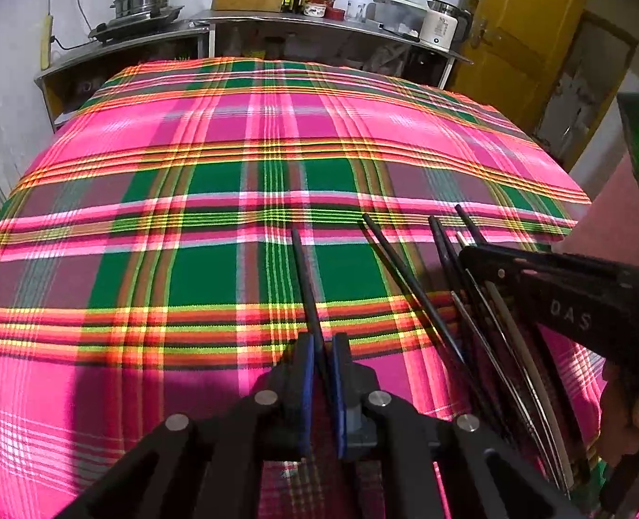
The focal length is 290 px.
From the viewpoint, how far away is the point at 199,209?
0.161 meters

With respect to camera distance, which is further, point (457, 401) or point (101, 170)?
point (101, 170)

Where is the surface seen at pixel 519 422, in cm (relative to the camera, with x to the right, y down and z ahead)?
(10.7, 8.6, 10.8)

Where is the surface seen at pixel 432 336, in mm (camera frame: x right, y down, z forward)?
(58, 40, 138)

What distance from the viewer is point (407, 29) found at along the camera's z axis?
0.974 meters

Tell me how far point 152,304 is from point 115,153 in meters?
0.155

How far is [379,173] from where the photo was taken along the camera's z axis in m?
0.208

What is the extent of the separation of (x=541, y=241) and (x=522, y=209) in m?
0.039

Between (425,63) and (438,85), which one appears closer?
(438,85)

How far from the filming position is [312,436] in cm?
10.2

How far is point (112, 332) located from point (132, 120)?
224 millimetres

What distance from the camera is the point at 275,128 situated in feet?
0.744

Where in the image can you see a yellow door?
[519, 23]

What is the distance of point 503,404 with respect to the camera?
11.7cm

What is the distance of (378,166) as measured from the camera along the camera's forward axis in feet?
0.697

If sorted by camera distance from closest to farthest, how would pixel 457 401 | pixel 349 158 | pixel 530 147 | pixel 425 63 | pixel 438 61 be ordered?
pixel 457 401 < pixel 349 158 < pixel 530 147 < pixel 438 61 < pixel 425 63

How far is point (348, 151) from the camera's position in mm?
216

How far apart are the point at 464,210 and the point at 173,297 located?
0.210m
